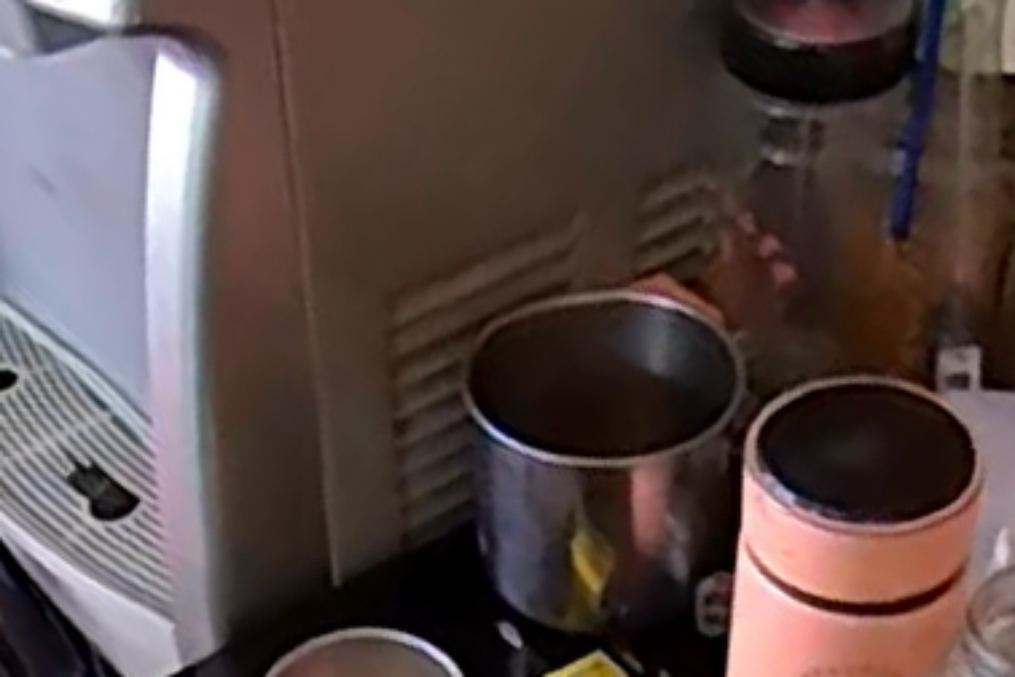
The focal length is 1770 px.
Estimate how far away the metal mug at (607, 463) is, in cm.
62.0
